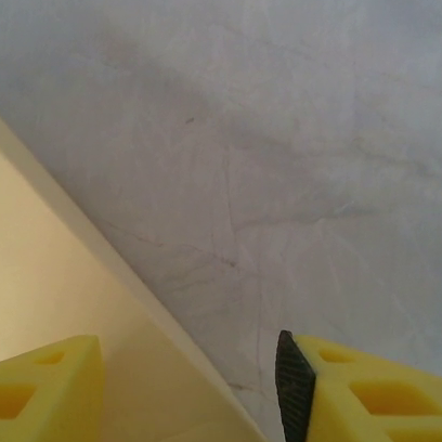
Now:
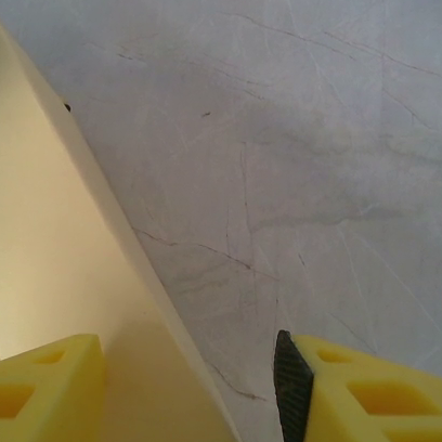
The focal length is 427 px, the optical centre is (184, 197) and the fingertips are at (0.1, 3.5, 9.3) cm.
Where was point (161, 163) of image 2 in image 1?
[148, 167]
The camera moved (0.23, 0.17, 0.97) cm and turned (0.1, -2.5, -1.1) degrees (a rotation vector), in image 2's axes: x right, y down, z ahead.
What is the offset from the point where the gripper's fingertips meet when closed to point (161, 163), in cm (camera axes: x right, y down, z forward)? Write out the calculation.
In image 1: (148, 167)
Lens distortion: small
Without the rotation = (148, 167) rotated by (-0.1, 2.5, 1.1) degrees = (167, 167)
Parallax in x = 167 - 161 = 6 px, too small to triangulate
Estimated depth ≈ 20.8 cm
Right of the camera = (x - centre x) · depth / focal length = (161 - 184) · 20.8 / 427 = -1.1 cm
Down from the camera = (y - centre y) · depth / focal length = (163 - 197) · 20.8 / 427 = -1.7 cm
From the fingertips = (right, down, depth) - fingertips = (-1.1, -1.7, 20.8) - (0.1, 3.5, 9.3) = (-1.2, -5.2, 11.5) cm
Would closing now pinch that exact spot? no
